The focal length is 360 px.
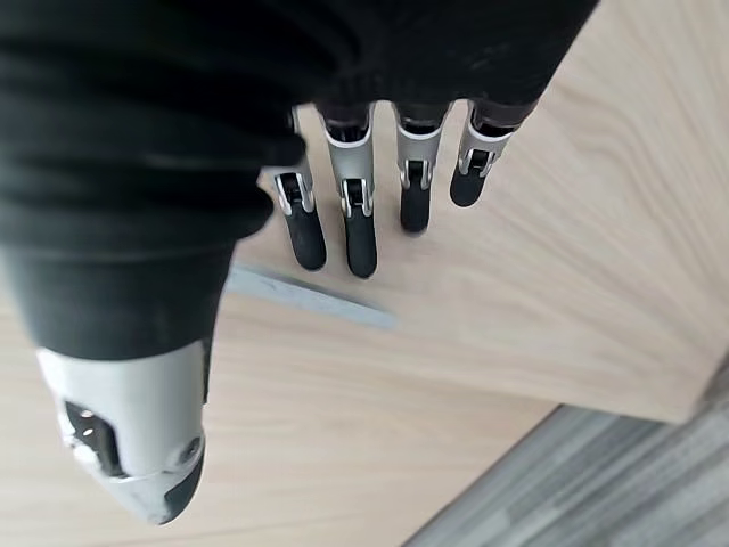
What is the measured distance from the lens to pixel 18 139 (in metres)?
0.043

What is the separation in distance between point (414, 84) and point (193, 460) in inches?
3.77

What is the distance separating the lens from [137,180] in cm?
4.6

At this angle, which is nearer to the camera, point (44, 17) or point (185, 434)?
point (44, 17)

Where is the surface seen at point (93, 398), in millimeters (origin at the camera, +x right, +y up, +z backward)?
(-40, -17, -57)

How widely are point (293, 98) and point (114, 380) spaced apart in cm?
5.6

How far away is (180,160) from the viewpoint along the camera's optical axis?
0.159 feet

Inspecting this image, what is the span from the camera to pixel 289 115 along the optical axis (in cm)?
6.7

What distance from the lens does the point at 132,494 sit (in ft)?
0.239

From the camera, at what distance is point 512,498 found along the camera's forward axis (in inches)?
26.19

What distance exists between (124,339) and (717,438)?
709mm

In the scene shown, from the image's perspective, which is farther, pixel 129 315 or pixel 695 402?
pixel 695 402

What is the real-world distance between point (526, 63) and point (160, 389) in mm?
94

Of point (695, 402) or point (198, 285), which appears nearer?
point (198, 285)

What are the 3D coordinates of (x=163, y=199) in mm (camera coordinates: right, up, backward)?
(-25, 12, -48)

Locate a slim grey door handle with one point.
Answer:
(306, 293)

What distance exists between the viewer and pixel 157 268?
0.172 feet

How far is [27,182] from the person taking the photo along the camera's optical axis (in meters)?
0.045
